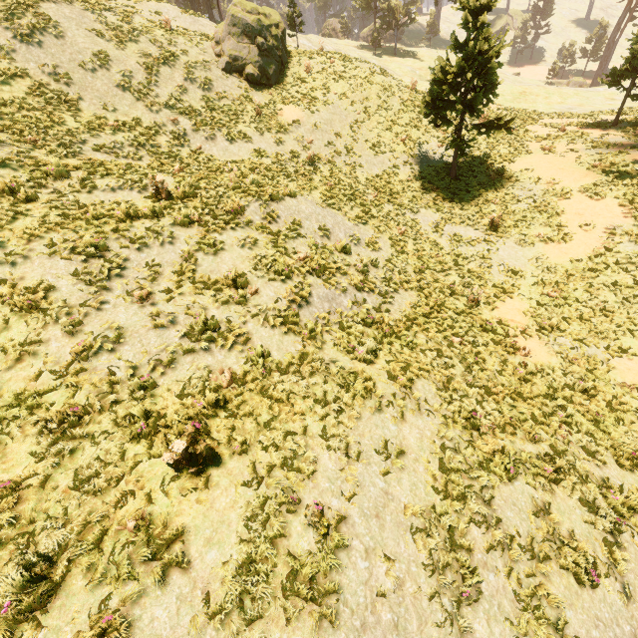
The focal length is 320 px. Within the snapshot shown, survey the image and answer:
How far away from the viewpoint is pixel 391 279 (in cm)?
1246

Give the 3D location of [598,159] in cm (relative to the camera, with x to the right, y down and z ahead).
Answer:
(1522, -865, 1736)

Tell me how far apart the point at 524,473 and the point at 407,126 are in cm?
2224

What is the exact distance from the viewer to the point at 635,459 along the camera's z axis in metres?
8.28

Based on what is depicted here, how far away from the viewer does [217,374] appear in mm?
6832

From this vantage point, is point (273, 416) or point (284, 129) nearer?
point (273, 416)

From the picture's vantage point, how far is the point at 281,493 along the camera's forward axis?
16.1ft

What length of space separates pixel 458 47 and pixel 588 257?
1211cm

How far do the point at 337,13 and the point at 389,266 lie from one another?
318 feet

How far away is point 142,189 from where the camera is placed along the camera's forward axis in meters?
10.9

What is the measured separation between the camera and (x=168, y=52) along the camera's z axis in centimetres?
1738

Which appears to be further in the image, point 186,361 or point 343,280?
point 343,280

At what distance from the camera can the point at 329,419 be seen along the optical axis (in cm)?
653

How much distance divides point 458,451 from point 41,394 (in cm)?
825

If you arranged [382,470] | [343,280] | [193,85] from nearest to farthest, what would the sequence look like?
[382,470] < [343,280] < [193,85]

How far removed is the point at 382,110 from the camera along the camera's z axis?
21609mm

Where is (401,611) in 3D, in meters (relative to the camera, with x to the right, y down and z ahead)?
(1.19, 4.23, 4.62)

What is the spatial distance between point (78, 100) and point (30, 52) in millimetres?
2568

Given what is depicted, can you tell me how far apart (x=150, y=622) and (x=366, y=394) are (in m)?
4.96

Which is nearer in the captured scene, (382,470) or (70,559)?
(70,559)

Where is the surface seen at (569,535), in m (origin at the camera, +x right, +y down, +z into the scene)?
(4.96, 4.29, 6.31)

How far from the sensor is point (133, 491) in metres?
4.82

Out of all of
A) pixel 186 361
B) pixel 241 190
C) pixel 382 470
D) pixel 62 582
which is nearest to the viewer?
pixel 62 582
